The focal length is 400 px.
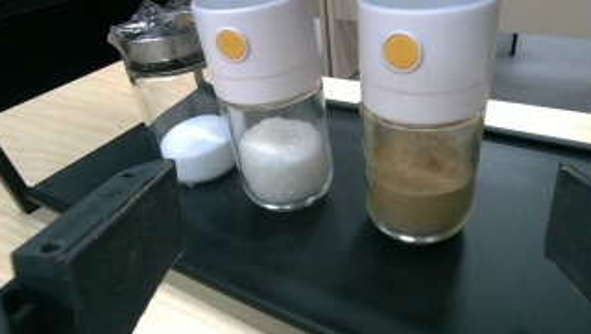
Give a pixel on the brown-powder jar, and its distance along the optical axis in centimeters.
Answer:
(423,176), 18.5 centimeters

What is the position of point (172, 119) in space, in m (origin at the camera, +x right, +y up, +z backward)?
(-0.077, 0.031, -0.260)

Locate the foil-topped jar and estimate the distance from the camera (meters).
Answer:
[185, 143], 0.271 meters

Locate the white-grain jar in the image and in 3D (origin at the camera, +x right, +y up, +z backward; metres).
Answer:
(281, 155), at (-0.007, 0.006, -0.225)

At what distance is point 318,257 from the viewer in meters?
0.226

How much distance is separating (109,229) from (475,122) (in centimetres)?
15.5

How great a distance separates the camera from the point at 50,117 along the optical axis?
44.1cm

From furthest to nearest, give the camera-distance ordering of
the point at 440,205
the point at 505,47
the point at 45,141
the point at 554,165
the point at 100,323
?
the point at 505,47, the point at 45,141, the point at 554,165, the point at 440,205, the point at 100,323

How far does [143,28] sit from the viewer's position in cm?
24.2

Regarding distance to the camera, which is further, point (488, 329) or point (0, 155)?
point (0, 155)

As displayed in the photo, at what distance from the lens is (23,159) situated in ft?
1.230

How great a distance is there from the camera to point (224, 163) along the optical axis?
0.292 metres

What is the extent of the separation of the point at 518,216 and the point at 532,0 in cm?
136.5

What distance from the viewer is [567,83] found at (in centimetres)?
168.2

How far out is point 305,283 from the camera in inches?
8.38

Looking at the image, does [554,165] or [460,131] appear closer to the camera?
[460,131]

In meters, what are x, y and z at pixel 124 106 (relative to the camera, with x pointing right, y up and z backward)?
(-0.184, 0.067, -0.445)

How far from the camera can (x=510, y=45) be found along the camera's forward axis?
2081 millimetres

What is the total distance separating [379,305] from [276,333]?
53 mm

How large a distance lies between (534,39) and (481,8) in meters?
2.439
